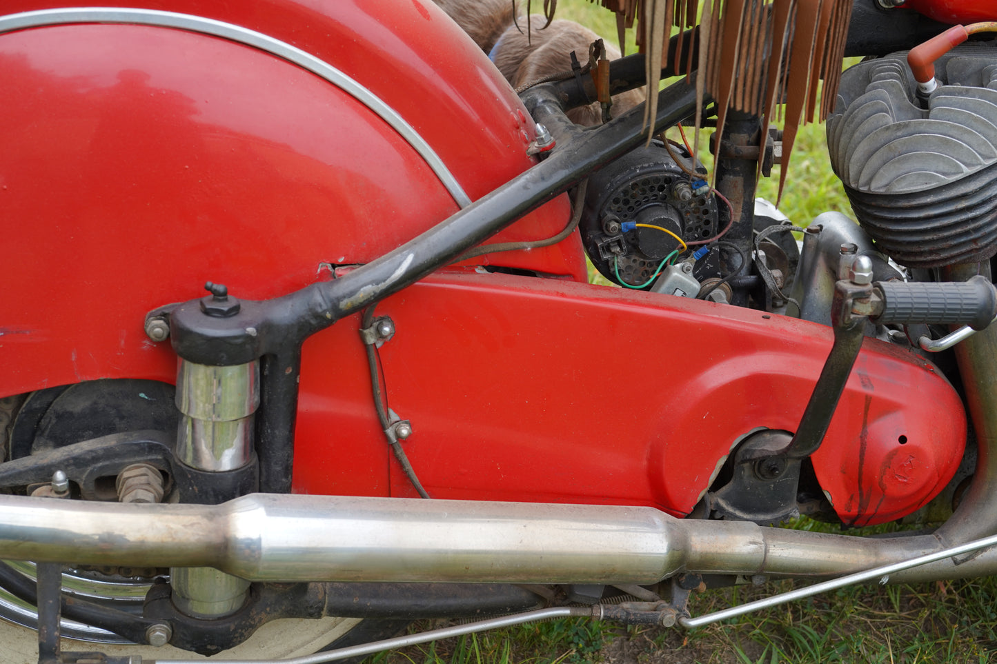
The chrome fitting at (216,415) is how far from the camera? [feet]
Approximately 3.9ft
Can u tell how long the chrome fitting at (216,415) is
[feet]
Approximately 0.3ft
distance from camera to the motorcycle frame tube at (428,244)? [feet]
Approximately 4.0ft
